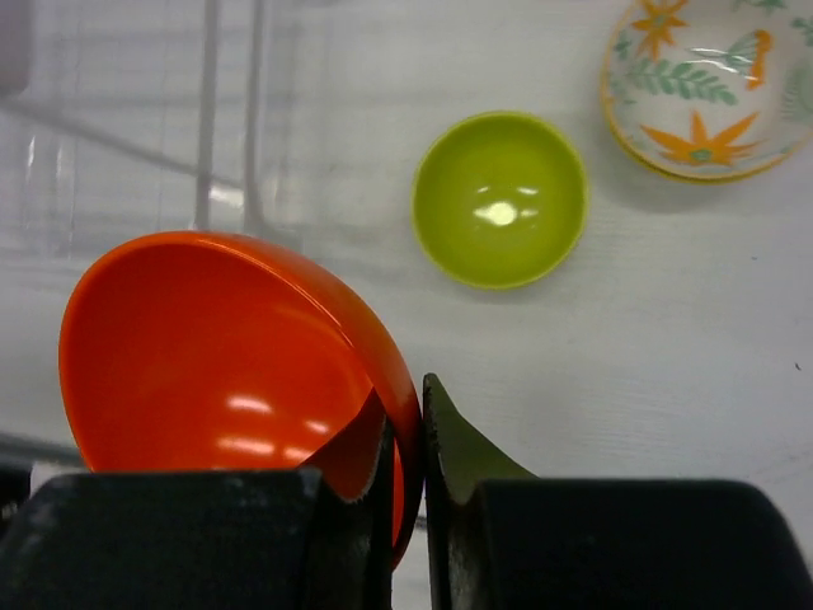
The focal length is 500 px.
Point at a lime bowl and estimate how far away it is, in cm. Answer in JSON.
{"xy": [501, 197], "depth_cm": 34.1}
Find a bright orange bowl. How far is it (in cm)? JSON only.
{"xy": [216, 350], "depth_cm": 16.9}
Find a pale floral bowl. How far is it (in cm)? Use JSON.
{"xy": [706, 79], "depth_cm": 31.1}
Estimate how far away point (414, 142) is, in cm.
37.8
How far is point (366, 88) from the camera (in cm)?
38.5
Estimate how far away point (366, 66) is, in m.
0.384
